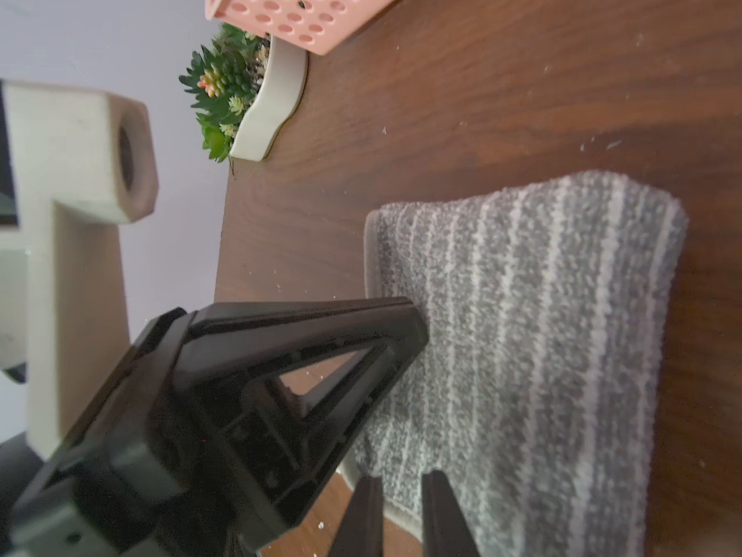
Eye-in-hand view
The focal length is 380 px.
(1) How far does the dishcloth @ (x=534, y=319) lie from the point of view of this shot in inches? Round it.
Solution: 4 inches
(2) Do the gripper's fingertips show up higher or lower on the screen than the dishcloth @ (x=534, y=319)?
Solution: Lower
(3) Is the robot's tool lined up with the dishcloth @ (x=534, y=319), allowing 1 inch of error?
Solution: No
